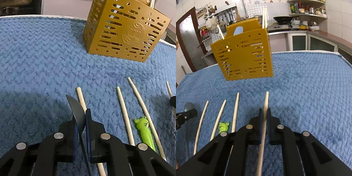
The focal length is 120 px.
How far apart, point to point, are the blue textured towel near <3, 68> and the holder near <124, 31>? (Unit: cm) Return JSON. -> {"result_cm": 21.8}
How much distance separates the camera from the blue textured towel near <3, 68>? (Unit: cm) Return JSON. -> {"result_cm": 15.6}
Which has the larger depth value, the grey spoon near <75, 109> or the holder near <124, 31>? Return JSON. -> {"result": "holder"}
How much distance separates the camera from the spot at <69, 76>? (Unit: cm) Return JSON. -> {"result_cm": 18.4}
